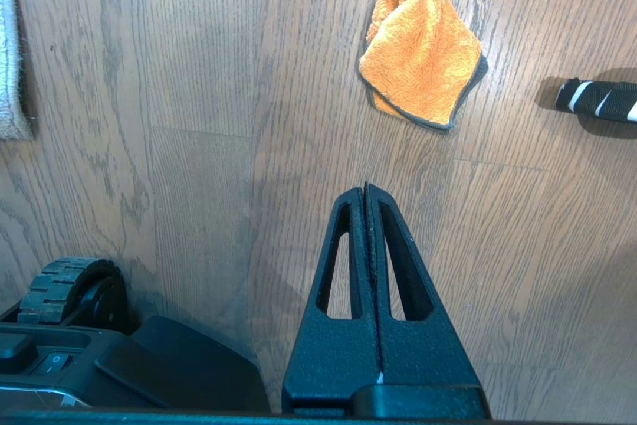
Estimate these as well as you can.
Prompt: Ignore everything else; how wide is the black-and-white striped strap in millimeters? A rough figure will do.
Response: 34

Prompt: Before I go further, how long is the black-and-white striped strap in millimeters? A rough figure will do.
Response: 74

Prompt: Determine whether the black-and-white striped strap or the ridged black wheel is closer to the camera.
Response: black-and-white striped strap

